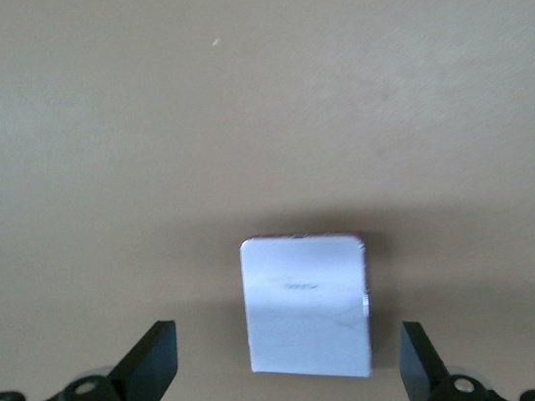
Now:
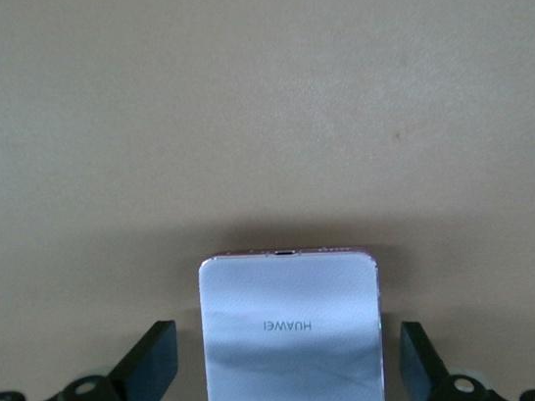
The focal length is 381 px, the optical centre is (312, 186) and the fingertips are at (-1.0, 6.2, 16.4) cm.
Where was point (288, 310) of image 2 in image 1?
[301, 276]
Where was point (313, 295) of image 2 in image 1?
[318, 266]
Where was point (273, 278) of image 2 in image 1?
[291, 254]
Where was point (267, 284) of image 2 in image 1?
[287, 258]
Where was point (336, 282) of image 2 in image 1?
[334, 257]
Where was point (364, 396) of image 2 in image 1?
[354, 336]
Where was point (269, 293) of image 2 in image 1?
[288, 264]
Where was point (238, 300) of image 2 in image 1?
[267, 269]
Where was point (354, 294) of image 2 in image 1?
[346, 266]
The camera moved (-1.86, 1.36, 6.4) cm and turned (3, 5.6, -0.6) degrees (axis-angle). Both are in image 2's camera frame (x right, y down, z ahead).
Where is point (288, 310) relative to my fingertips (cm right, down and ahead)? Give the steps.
Same point in image 1: (301, 276)
Lens distortion: small
Without the rotation = (301, 276) rotated by (-3, -5.6, 0.6) degrees = (262, 298)
Disparity in x = 262 − 288 = -26 px
Pixels from centre = 262 − 312 = -50 px
Depth = (focal length × move right − pixels from centre × move ahead) ÷ disparity = (381 × (-1.86) − (-50) × 6.4) ÷ (-26) = (-708.66 − (-320)) ÷ (-26) = -388.66 ÷ (-26) = 14.9 cm
Right of the camera = (x − centre x) × depth ÷ focal length = (288 − 312) × 14.9 ÷ 381 = -0.9 cm
Down from the camera = (y − centre y) × depth ÷ focal length = (310 − 186) × 14.9 ÷ 381 = 4.8 cm
From the fingertips = (right, down, depth) − fingertips = (-0.9, 4.8, 14.9) − (-1.0, 6.2, 16.4) = (0.1, -1.4, -1.5) cm
Between the fingers? maybe
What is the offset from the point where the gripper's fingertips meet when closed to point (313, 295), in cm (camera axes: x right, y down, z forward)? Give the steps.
Same point in image 1: (318, 266)
Lens distortion: small
Without the rotation = (318, 266) rotated by (-3, -5.6, 0.6) degrees = (280, 287)
Disparity in x = 280 − 313 = -33 px
Pixels from centre = 280 − 312 = -32 px
Depth = (focal length × move right − pixels from centre × move ahead) ÷ disparity = (381 × (-1.86) − (-32) × 6.4) ÷ (-33) = (-708.66 − (-204.8)) ÷ (-33) = -503.86 ÷ (-33) = 15.3 cm
Right of the camera = (x − centre x) × depth ÷ focal length = (313 − 312) × 15.3 ÷ 381 = 0.0 cm
Down from the camera = (y − centre y) × depth ÷ focal length = (295 − 186) × 15.3 ÷ 381 = 4.4 cm
From the fingertips = (right, down, depth) − fingertips = (0.0, 4.4, 15.3) − (-1.0, 6.2, 16.4) = (1.0, -1.8, -1.1) cm
Between the fingers? no
